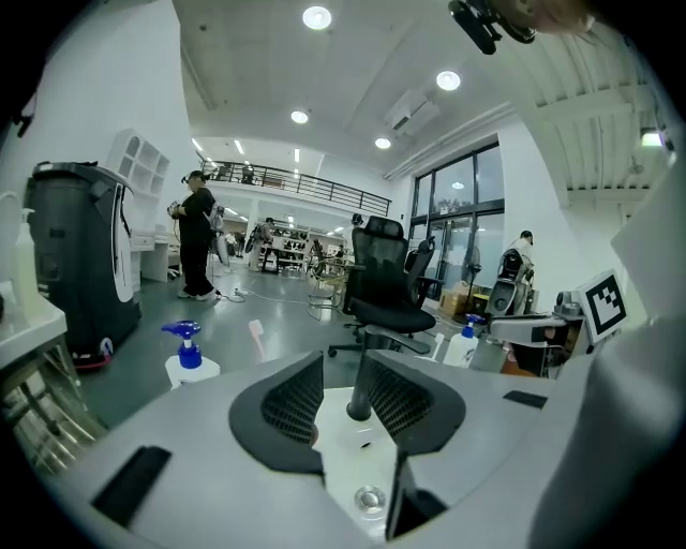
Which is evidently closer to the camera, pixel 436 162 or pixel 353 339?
pixel 353 339

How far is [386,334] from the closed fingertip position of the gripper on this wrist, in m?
0.13

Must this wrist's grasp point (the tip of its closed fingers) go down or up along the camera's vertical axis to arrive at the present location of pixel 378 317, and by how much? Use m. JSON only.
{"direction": "down", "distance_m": 0.188}

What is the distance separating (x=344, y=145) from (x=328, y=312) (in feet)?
19.79

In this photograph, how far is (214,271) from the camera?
300.2cm

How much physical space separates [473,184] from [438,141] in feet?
5.55

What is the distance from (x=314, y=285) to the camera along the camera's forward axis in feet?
12.08

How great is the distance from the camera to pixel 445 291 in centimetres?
325.5

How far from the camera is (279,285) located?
3069mm

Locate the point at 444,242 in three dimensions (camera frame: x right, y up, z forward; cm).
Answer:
(296.6, 90.9, 430.4)

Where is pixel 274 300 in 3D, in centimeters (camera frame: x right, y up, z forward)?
(-97.2, -38.4, 214.9)

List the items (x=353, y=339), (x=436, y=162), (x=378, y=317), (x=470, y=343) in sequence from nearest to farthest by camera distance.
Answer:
(x=470, y=343)
(x=378, y=317)
(x=353, y=339)
(x=436, y=162)

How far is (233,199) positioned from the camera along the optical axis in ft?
15.21

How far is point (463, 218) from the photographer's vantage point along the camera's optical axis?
3.79 metres

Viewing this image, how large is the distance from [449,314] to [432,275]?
1.86m

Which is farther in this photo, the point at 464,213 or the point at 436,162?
the point at 436,162

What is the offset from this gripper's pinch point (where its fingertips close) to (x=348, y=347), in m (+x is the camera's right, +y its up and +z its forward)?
(0.029, -0.536, 1.098)

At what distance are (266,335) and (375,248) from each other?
1.19 m

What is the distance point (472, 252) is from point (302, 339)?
429.0 centimetres

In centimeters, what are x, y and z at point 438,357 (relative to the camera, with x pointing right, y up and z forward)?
(90.2, -80.3, 130.8)

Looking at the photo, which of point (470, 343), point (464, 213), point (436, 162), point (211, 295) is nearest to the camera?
point (470, 343)

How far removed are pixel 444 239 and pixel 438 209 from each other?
1.09 m

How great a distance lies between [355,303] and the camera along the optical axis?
40.04 inches

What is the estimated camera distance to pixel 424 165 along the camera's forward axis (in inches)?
181.45

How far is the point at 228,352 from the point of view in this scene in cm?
90.5

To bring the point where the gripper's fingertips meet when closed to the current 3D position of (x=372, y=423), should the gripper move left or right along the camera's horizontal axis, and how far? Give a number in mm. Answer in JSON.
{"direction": "right", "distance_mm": 42}
